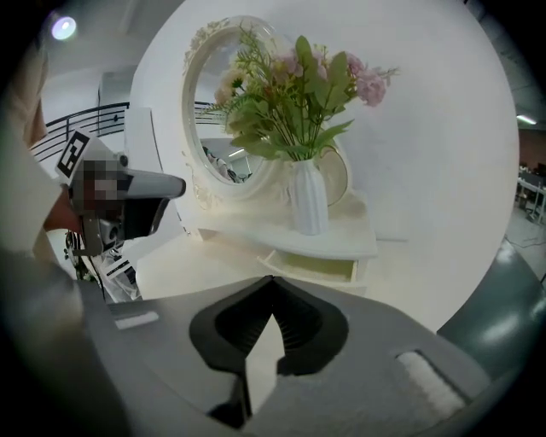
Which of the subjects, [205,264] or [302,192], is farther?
[205,264]

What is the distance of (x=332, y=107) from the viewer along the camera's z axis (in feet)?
0.418

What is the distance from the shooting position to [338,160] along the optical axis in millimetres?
222

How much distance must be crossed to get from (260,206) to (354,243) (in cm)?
27.7

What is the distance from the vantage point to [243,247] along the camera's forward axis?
39.0 cm

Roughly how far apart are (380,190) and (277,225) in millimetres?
248

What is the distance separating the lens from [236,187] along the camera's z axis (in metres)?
0.405

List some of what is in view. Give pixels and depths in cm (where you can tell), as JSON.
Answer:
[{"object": "white vase", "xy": [310, 199], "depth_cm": 19.4}, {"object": "open drawer", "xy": [317, 269]}]

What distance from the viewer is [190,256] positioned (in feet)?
1.322

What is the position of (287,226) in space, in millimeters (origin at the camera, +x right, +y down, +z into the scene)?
(29, 23, 274)

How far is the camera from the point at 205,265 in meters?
0.344

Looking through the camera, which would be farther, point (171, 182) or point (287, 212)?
point (287, 212)

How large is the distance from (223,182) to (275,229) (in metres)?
0.317

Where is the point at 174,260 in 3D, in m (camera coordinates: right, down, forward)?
(-0.368, 0.166, 0.395)

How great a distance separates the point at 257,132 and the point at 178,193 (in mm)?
148

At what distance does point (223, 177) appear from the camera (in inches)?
18.63

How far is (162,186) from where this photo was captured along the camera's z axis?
115 millimetres

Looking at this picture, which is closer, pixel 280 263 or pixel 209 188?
pixel 280 263
